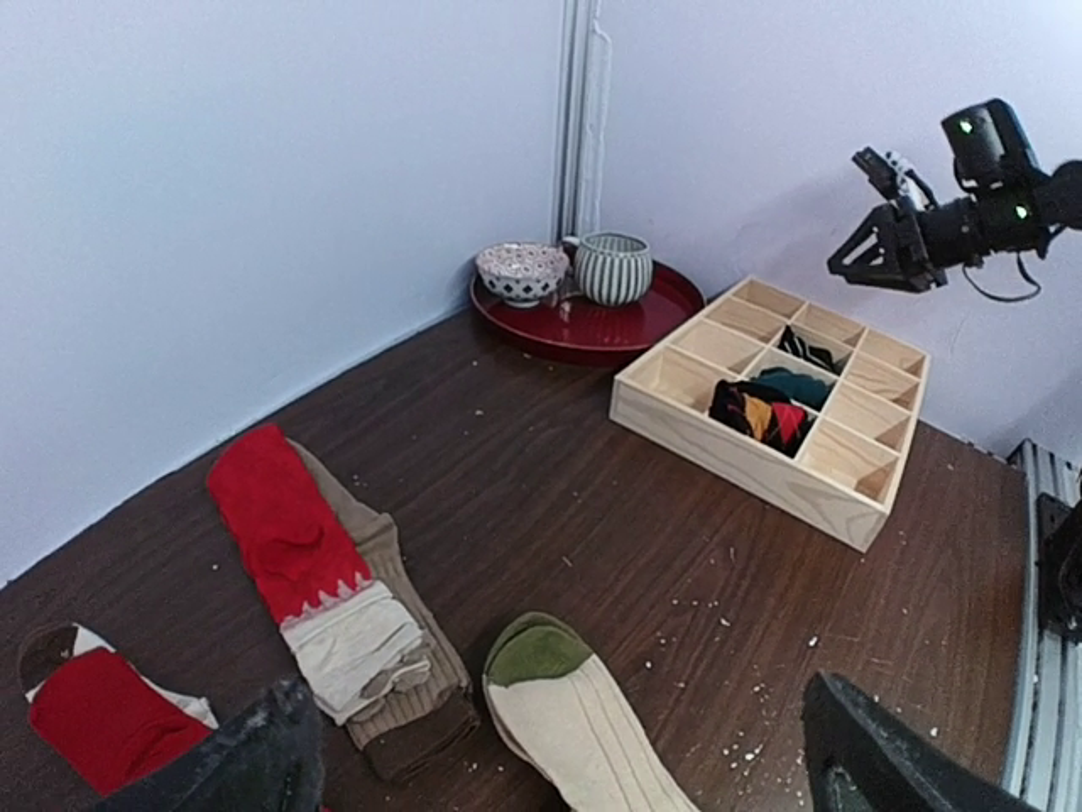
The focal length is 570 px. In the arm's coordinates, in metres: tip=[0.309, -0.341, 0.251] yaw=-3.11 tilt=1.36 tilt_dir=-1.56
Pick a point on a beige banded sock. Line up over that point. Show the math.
Beige banded sock: at (374, 532)
Where the gripper would land: below the picture
Offset right in the picture ≈ -0.126 m
Offset up in the picture ≈ 0.221 m
Picture right, in the arm's axes = (cos(yaw), sin(yaw)) = (cos(-3.11), sin(-3.11)) = (-1.000, -0.032)
Picture up, in the arm's axes = (-sin(yaw), cos(yaw)) = (0.032, -1.000)
Move = offset right × picture right + offset up × picture up = -0.126 × (-1.000, -0.032) + 0.221 × (0.032, -1.000) = (0.133, -0.217) m
Goal = tip + move = (0.309, -0.341) + (0.133, -0.217) = (0.442, -0.558) m
Distance to move = √(0.133² + (-0.217)²) = 0.255 m
Lined up to begin with (within 0.02 m)? 0.255 ≥ 0.02, so no
